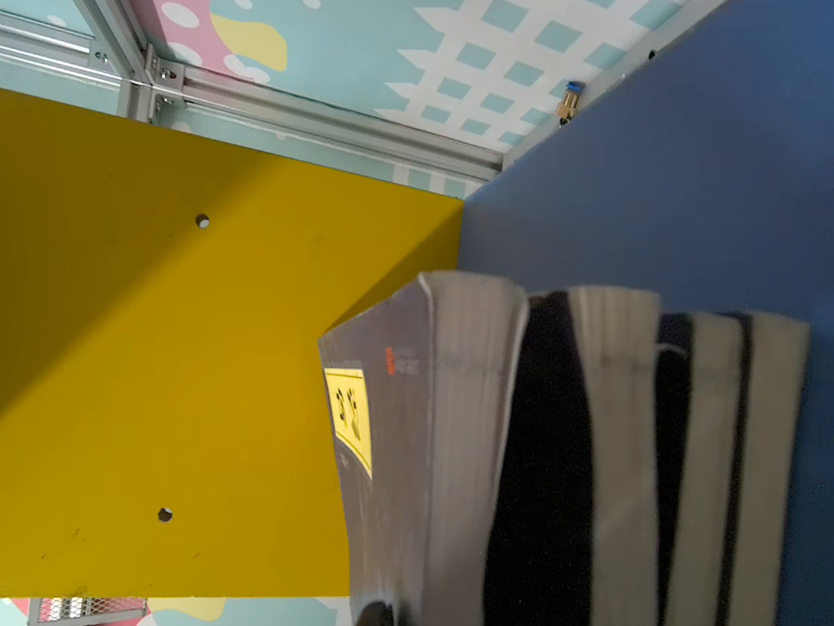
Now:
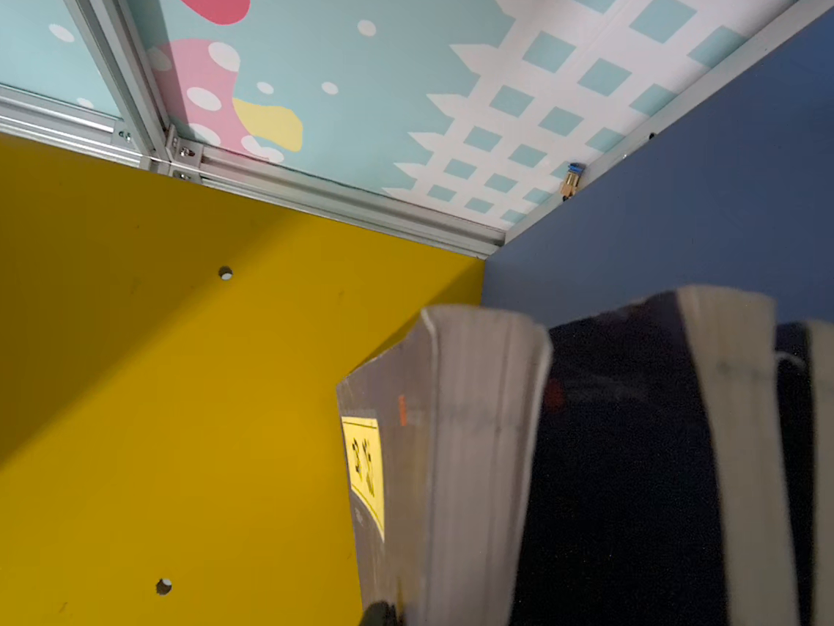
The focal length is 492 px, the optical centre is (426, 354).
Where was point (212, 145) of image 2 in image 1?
[194, 65]
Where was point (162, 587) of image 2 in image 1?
[164, 515]
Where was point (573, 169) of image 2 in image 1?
[571, 88]
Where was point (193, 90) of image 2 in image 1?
[167, 5]
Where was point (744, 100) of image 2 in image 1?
[694, 61]
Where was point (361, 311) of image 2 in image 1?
[340, 256]
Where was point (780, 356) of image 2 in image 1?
[662, 347]
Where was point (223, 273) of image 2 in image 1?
[201, 220]
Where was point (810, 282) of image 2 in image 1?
[727, 260]
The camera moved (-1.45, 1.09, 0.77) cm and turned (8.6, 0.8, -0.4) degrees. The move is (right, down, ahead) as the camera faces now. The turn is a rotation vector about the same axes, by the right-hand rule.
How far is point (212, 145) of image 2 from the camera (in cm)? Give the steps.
Same point in image 1: (194, 65)
Lens distortion: small, but non-square pixels can throw off triangulation
Estimated depth ≈ 57.4 cm
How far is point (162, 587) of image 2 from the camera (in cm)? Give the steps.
Same point in image 1: (164, 515)
Lens distortion: small, but non-square pixels can throw off triangulation
Estimated depth ≈ 20.5 cm
